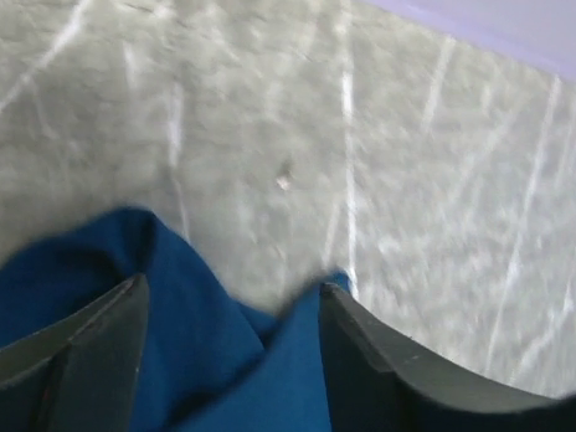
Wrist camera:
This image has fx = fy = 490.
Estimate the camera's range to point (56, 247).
Point (56, 247) sits 6.4 inches from the camera.
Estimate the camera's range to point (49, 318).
Point (49, 318) sits 6.2 inches from the camera.
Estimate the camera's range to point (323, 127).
Point (323, 127) sits 9.6 inches from the camera.
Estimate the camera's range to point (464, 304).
Point (464, 304) sits 13.7 inches from the camera.
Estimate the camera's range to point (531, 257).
Point (531, 257) sits 16.0 inches from the camera.
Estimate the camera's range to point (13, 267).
Point (13, 267) sits 6.2 inches from the camera.
